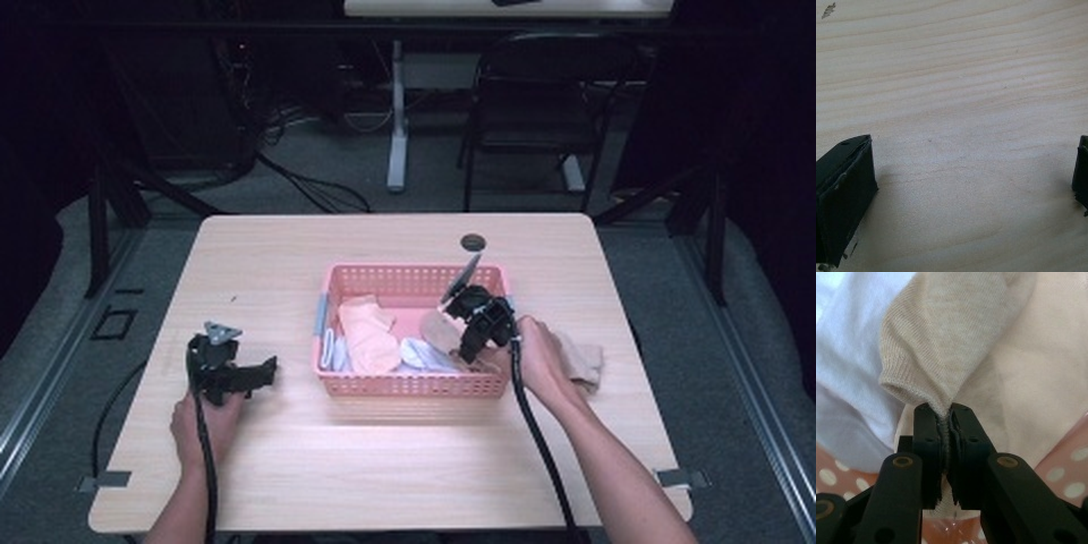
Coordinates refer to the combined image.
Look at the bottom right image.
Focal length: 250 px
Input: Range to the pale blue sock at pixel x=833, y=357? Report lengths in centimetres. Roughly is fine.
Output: 10cm, roughly.
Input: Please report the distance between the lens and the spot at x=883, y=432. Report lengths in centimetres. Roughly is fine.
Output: That's 12cm.
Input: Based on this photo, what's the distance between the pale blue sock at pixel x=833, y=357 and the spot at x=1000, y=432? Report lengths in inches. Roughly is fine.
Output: Roughly 3in in a straight line.
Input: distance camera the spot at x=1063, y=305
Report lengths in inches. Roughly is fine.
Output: Around 5in.
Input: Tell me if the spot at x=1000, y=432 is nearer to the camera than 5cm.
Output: no
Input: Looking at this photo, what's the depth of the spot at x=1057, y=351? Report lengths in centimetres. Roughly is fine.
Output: Roughly 14cm from the viewpoint.
